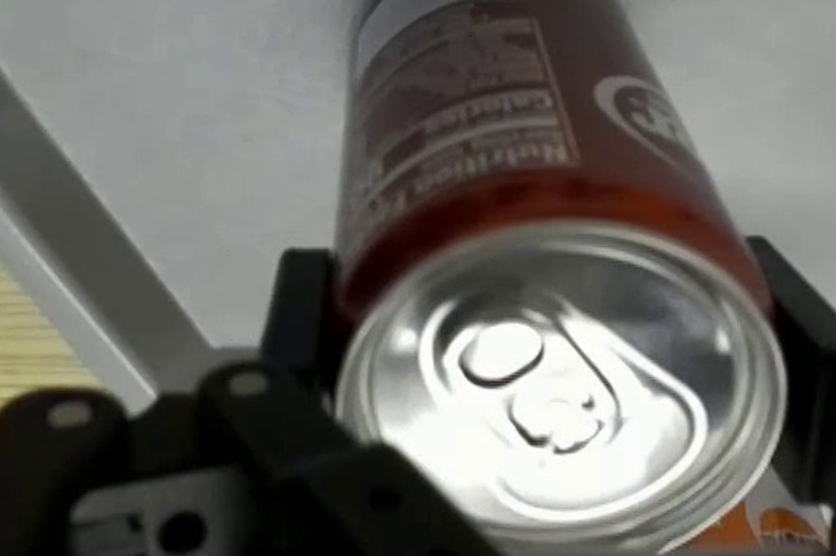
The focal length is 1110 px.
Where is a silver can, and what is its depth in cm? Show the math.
Pixel: (561, 369)
Edge pixels: (421, 263), (739, 500)
Apparent size = sqrt((739 - 421)^2 + (500 - 263)^2) = 397 px
Actual size: about 5.1 cm
Distance = focal length * actual size / apparent size = 1110 * 5.1 / 397 = 14.3 cm
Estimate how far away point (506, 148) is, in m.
0.141
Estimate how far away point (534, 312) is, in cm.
13.3
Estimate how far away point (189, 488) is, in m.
0.116
